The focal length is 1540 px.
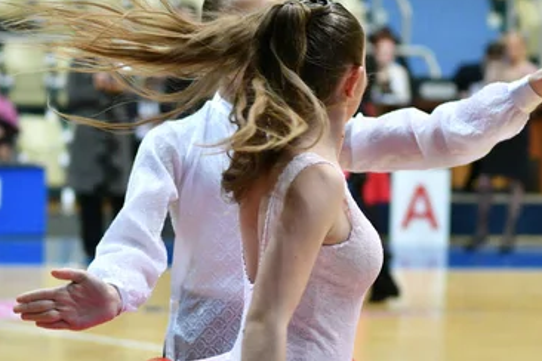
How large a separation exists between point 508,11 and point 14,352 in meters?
11.4

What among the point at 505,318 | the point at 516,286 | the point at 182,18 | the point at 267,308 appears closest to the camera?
the point at 267,308

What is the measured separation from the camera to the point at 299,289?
2.66 m

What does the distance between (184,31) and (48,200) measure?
39.4ft

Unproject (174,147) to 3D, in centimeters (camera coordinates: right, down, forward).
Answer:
(-24, -8, 376)

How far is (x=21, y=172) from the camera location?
46.1ft

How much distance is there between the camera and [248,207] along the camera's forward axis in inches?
111

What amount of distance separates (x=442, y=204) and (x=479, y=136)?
11239 millimetres

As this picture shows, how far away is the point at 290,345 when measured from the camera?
9.58 feet

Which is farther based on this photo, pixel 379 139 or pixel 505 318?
pixel 505 318

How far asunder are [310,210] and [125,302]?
0.65 meters

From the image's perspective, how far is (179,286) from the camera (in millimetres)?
3790

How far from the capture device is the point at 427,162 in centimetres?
361

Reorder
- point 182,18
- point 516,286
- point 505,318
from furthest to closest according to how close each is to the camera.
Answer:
point 516,286, point 505,318, point 182,18

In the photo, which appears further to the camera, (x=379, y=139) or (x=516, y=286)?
(x=516, y=286)

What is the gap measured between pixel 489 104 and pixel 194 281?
849 mm

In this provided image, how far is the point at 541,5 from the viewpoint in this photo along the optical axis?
17087mm

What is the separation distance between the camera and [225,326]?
3729 millimetres

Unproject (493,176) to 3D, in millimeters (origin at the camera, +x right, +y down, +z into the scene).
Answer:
(2073, -35, 14260)

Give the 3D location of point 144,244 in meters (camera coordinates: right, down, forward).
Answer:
(-0.28, 0.14, 3.41)

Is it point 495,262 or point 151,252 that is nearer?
point 151,252

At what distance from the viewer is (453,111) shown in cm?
353

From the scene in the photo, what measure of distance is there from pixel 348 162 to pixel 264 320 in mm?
1108
